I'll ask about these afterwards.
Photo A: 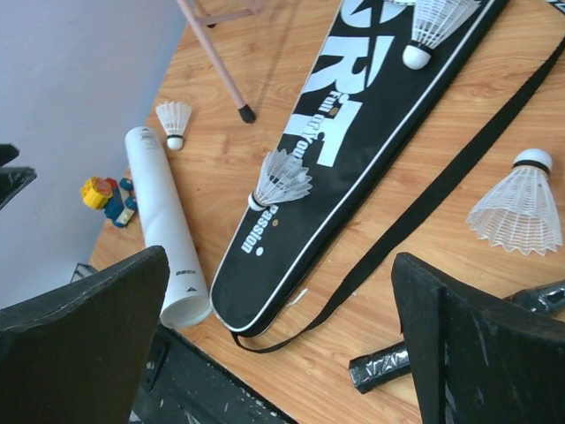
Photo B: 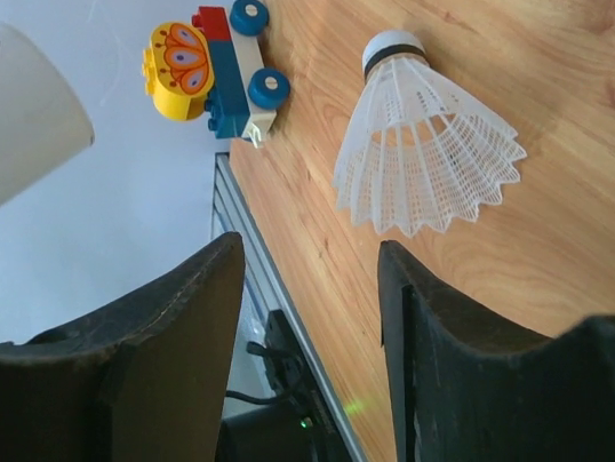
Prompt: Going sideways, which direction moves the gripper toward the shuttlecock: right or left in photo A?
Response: right

